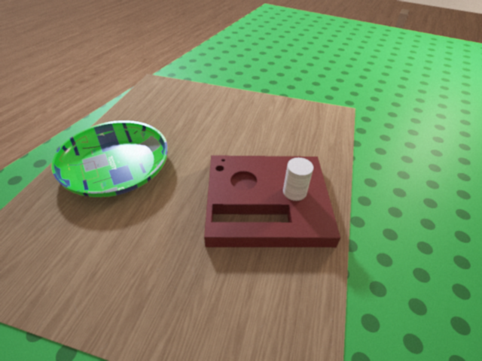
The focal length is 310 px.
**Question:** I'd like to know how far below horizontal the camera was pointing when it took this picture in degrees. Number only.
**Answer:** 45

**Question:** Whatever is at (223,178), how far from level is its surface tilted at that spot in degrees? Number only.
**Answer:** 0

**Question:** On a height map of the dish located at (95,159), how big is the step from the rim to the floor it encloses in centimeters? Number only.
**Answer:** 2.1

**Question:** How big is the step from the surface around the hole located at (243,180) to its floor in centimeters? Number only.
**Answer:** 0.6

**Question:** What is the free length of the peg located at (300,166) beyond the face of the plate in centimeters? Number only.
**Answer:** 4.3

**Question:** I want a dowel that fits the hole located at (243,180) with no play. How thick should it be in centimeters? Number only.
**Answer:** 3.4

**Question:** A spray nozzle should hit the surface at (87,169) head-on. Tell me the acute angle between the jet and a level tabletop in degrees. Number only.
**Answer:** 90

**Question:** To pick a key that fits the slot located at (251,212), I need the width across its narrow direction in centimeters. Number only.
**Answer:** 2.7

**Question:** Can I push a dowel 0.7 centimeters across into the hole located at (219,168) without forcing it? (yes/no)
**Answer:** Yes.

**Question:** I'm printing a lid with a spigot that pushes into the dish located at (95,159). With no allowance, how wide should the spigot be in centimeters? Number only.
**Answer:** 14.4

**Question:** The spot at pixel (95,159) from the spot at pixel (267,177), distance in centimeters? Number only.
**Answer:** 24.6

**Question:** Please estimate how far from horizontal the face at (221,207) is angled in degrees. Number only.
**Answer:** 89

